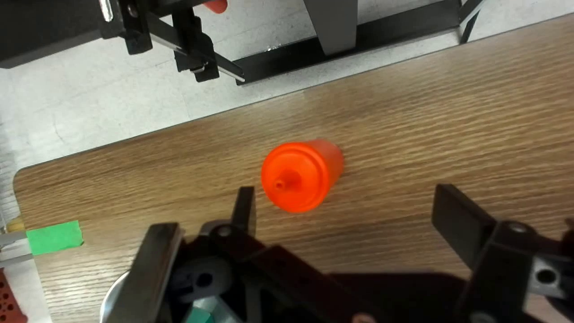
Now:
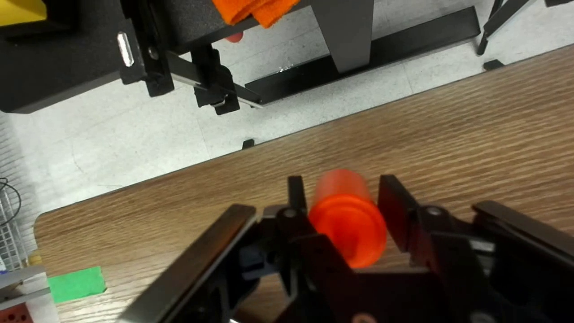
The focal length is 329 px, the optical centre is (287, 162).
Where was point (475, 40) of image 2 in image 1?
[459, 30]
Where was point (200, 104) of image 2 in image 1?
[179, 68]
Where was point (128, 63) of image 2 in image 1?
[107, 18]
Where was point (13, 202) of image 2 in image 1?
out of view
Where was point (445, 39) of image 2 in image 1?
[430, 27]
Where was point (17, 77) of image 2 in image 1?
out of view
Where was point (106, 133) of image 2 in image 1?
[89, 103]
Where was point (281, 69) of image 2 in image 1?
[269, 48]
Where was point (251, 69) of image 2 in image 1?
[239, 47]
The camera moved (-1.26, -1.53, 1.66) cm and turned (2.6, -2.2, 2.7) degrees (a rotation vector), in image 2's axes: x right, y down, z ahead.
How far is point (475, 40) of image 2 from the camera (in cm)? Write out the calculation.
Match in image 1: (459, 30)
Lens distortion: small
Without the rotation = (459, 30) rotated by (-2.6, 2.2, -2.7) degrees = (466, 36)
Disparity in x = 466 − 475 = -9 px, too small to triangulate
Depth by eye ≈ 82.1 cm
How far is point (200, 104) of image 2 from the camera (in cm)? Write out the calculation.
Match in image 1: (179, 68)
Lens distortion: small
Without the rotation = (179, 68) rotated by (-2.6, 2.2, -2.7) degrees = (190, 90)
Disparity in y = 90 − 104 = -14 px
Pixels from centre = 90 − 162 = -72 px
Depth = (focal length × move down − pixels from centre × move ahead) / disparity = (329 × (-1.53) − (-72) × 1.66) / (-14) = (-503.37 − (-119.52)) / (-14) = -383.85 / (-14) = 27.4 cm
